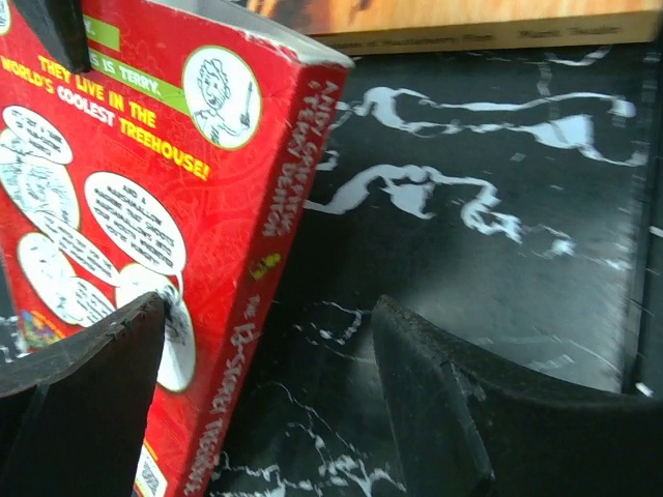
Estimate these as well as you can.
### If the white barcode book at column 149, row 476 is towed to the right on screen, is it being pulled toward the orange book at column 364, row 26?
Yes.

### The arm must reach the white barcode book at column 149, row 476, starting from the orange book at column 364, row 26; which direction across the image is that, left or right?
Left.

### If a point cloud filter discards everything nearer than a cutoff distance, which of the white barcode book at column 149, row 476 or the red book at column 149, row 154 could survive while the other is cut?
The white barcode book.

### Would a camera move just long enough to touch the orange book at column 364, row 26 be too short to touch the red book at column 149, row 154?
No.

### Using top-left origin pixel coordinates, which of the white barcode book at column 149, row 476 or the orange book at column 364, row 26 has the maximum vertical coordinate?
The white barcode book.

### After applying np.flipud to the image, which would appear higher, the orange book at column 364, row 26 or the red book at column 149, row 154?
The red book.

